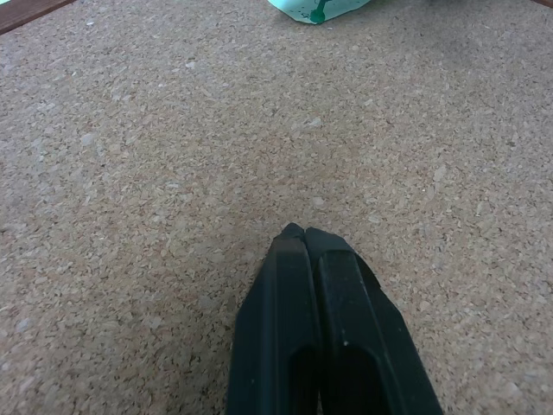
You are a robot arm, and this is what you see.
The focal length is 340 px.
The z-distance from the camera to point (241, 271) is 9.9 centimetres.
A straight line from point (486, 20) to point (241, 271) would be 17.7 centimetres long.
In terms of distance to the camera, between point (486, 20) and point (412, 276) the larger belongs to point (486, 20).
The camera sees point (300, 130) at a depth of 12.7 centimetres.
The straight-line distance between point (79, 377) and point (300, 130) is 10.1 centimetres.
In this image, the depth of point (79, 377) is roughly 8.4 centimetres.
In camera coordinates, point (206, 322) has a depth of 9.2 centimetres.
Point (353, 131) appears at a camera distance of 12.8 centimetres.
